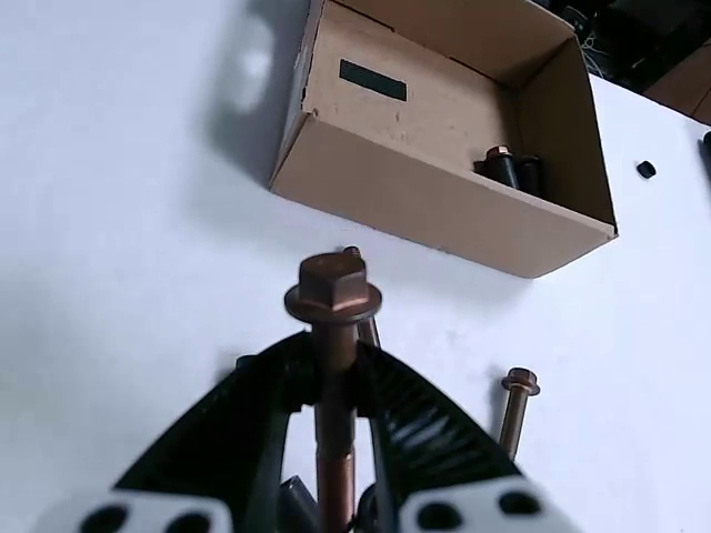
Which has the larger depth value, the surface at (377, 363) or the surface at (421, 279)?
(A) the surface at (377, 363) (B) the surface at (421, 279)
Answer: (B)
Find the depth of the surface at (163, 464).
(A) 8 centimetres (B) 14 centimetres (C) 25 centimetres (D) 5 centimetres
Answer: (A)
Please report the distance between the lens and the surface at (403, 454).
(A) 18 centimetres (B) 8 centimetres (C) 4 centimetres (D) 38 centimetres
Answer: (B)
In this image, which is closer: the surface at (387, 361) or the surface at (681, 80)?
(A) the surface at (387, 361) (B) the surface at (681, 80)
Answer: (A)
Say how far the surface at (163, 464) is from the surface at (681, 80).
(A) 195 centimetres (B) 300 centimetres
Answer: (A)
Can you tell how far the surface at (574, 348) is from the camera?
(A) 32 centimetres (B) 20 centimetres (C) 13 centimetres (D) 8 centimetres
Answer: (A)
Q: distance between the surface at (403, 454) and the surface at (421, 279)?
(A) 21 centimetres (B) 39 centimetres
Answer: (A)
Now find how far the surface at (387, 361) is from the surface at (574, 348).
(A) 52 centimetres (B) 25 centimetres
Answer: (B)
